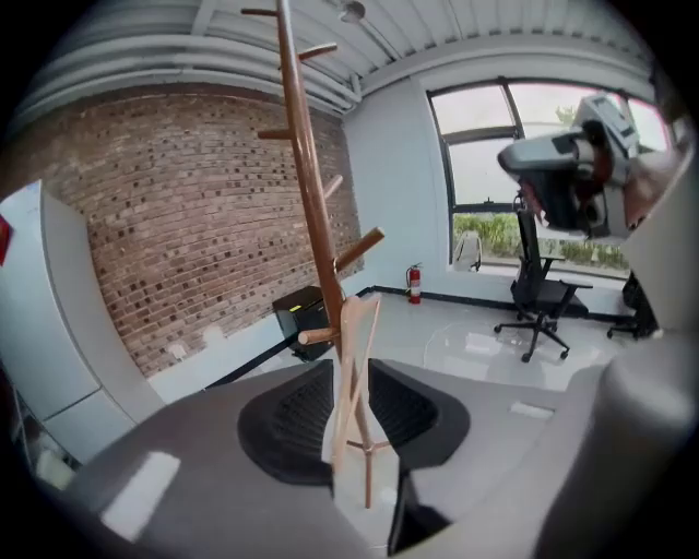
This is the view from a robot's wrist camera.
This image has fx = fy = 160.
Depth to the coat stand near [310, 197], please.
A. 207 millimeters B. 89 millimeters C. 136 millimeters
A
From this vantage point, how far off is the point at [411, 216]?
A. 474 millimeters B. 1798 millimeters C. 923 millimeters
B
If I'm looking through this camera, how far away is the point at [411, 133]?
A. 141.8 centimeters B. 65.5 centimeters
A
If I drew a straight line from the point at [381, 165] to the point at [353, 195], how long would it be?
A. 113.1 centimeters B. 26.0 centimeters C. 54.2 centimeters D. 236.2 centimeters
C
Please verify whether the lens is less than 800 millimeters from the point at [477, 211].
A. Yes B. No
B
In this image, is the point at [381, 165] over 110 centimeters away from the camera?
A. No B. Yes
B
